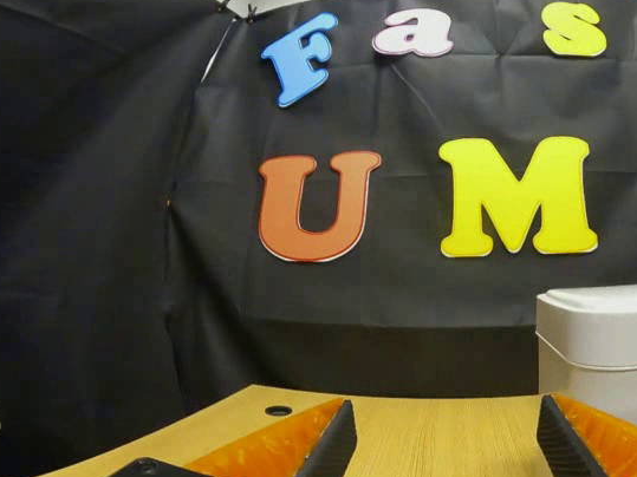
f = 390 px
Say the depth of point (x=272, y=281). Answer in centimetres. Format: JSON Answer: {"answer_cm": 84.6}
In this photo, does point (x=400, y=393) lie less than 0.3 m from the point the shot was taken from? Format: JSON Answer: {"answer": false}
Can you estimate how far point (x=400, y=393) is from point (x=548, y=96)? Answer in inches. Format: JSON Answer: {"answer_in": 32.9}
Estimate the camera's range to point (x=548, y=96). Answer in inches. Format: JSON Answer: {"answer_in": 27.7}
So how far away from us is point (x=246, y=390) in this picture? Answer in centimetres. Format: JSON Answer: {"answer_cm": 74.3}
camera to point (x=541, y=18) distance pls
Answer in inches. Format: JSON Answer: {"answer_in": 28.3}
